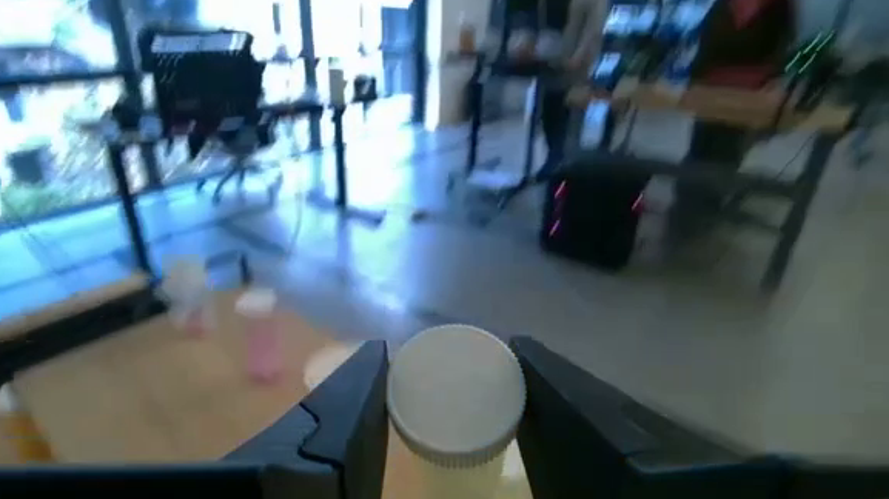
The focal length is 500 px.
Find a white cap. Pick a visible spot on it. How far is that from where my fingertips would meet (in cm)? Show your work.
Where the fingertips would meet: pixel (452, 360), depth: about 10.9 cm
White cap: pixel (455, 396), depth: about 8.8 cm
Ahead = object depth - fingertip depth = 8.8 - 10.9 = -2.1 cm
Right of the fingertips: about -0.2 cm
Down from the fingertips: about 0.3 cm
Straight-line distance = sqrt(ahead^2 + right^2 + down^2) = sqrt((-2.1)^2 + (-0.2)^2 + 0.3^2) = 2.1 cm
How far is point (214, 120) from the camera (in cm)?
245.6
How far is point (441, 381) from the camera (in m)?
0.089
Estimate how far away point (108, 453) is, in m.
0.298
